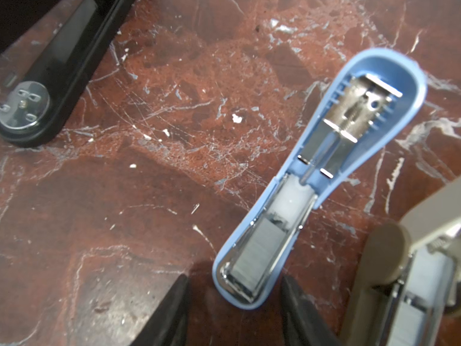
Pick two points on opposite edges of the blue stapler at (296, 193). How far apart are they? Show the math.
True size ≈ 11.1 cm
Edges: (218, 290), (407, 57)
Size in pixels = √((407 − 218)² + (290 − 57)²) = 300 px
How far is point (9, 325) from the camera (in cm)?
9.6
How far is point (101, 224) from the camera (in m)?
0.107
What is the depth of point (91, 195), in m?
0.112
